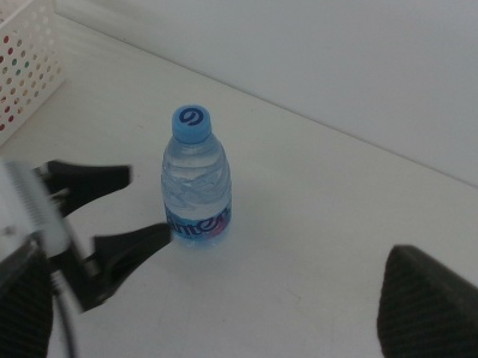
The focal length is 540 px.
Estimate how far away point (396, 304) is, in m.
0.110
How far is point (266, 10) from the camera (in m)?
0.578
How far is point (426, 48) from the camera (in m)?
0.499
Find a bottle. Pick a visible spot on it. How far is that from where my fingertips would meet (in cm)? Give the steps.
Where the fingertips would meet: pixel (216, 285), depth ≈ 11.9 cm
Bottle: pixel (196, 185), depth ≈ 46.8 cm
Ahead = object depth - fingertip depth = 46.8 - 11.9 = 34.9 cm
Right of the fingertips ≈ 0.2 cm
Down from the fingertips ≈ 0.7 cm
Distance = sqrt(ahead^2 + right^2 + down^2) = sqrt(34.9^2 + 0.2^2 + 0.7^2) = 34.9 cm
